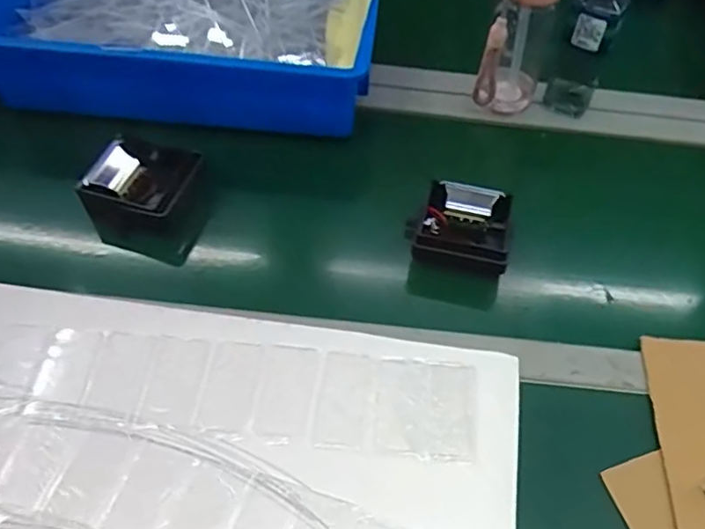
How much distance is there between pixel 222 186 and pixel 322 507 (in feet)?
1.25

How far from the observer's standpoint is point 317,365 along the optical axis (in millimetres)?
532

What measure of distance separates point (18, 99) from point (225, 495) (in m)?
0.60

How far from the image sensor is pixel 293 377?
0.53 metres

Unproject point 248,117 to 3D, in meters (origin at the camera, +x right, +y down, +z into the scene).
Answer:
(-0.119, -0.169, 0.746)

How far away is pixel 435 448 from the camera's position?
48.1 centimetres

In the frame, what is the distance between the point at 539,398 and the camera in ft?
1.68

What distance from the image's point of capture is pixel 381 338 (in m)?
0.56

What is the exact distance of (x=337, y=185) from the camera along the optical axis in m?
0.78

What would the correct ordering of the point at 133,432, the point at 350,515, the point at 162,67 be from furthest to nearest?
1. the point at 162,67
2. the point at 133,432
3. the point at 350,515

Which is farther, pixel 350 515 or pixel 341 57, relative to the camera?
pixel 341 57

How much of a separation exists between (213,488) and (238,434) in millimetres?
47

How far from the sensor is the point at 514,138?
0.77m

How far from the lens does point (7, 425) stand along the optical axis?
50.9 centimetres

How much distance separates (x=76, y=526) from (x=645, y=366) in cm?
48.4

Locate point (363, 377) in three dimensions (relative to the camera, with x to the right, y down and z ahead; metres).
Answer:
(0.011, 0.097, 0.522)

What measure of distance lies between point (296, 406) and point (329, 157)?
354 millimetres

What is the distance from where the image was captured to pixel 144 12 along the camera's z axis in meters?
0.79

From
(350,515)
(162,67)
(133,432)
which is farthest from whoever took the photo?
(162,67)

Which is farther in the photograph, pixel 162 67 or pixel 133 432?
pixel 162 67

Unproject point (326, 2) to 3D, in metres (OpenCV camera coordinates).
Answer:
(-0.029, -0.316, 0.780)

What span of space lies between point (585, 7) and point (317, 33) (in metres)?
0.30

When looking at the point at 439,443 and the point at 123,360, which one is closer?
the point at 439,443
